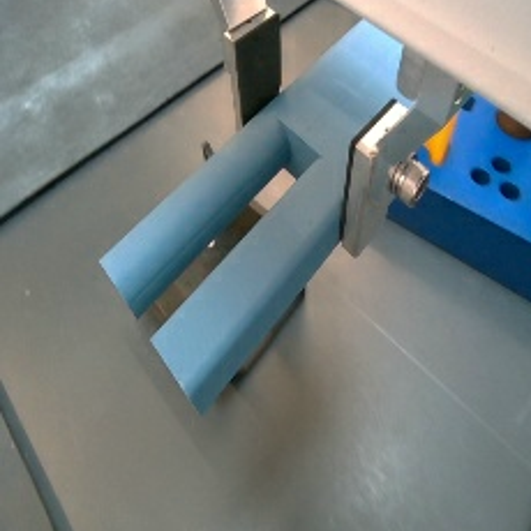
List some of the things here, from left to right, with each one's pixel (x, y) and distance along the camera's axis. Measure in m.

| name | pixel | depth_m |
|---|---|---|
| blue pegboard block | [308, 132] | 0.144 |
| yellow peg | [439, 144] | 0.339 |

